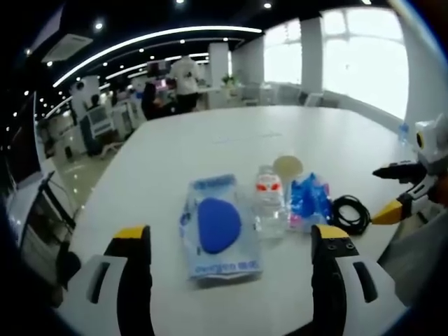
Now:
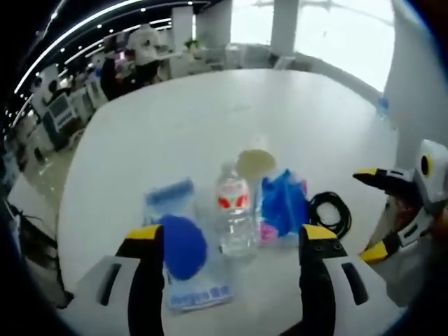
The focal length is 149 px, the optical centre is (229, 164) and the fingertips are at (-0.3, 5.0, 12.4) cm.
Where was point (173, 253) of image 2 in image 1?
[209, 228]
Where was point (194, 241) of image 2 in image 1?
[230, 220]
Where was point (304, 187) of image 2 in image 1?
[327, 189]
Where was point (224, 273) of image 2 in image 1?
[254, 248]
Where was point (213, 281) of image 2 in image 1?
[242, 255]
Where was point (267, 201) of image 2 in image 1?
[295, 198]
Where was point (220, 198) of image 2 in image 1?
[258, 185]
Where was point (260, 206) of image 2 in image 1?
[290, 200]
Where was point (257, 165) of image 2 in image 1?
[289, 169]
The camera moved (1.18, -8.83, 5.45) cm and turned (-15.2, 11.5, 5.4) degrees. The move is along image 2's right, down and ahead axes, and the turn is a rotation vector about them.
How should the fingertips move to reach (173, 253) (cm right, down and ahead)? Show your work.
Match in image 1: (209, 228)
Lens distortion: too large to triangulate
Depth by eye ≈ 18.6 cm
Right of the camera ≈ -8.7 cm
Down from the camera ≈ 13.7 cm
Offset = (right, down, depth) - fingertips = (-8.7, 13.7, 18.6) - (-0.3, 5.0, 12.4) = (-8.4, 8.7, 6.2) cm
Would closing now pinch that exact spot? no
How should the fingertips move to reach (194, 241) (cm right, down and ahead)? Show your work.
Match in image 1: (230, 220)
Lens distortion: too large to triangulate
Depth by eye ≈ 20.3 cm
Right of the camera ≈ -5.5 cm
Down from the camera ≈ 11.9 cm
Offset = (right, down, depth) - fingertips = (-5.5, 11.9, 20.3) - (-0.3, 5.0, 12.4) = (-5.2, 6.9, 7.9) cm
Would closing now pinch that exact spot? no
